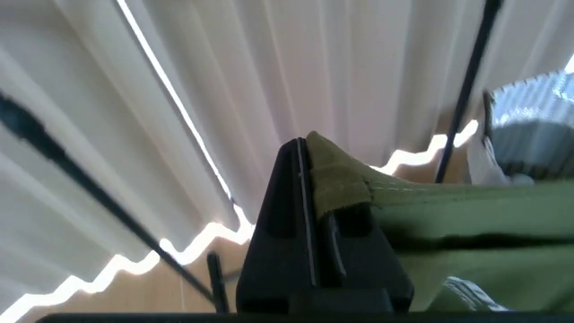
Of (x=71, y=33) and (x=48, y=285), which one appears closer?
(x=71, y=33)

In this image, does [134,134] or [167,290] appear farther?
[167,290]

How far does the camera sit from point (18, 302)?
3.721 feet

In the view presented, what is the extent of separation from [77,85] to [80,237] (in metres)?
0.582

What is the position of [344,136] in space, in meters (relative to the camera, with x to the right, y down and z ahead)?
(0.199, -0.079, 0.947)

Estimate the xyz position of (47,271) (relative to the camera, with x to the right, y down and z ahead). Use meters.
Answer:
(-0.849, 0.400, 1.064)

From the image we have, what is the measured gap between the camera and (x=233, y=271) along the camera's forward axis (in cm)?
108.1

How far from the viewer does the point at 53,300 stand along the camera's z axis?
1142 millimetres

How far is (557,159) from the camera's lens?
0.846 m

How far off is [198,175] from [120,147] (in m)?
0.232

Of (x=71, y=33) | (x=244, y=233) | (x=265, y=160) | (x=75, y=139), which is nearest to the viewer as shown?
(x=71, y=33)

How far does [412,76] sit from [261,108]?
0.439m

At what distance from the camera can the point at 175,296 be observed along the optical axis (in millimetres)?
1070

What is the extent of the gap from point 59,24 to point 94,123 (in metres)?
0.236

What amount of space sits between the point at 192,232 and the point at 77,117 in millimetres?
571

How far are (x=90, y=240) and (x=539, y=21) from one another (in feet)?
5.023

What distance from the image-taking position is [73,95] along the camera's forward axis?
2.216 ft

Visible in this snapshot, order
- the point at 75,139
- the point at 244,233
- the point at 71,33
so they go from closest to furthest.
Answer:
the point at 71,33, the point at 75,139, the point at 244,233

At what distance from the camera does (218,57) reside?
2.274 feet

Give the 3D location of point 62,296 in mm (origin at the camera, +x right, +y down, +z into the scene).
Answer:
(-858, 529, 1146)

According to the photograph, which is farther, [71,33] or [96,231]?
[96,231]

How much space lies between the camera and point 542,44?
2.811 ft

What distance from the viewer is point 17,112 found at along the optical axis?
0.362 metres
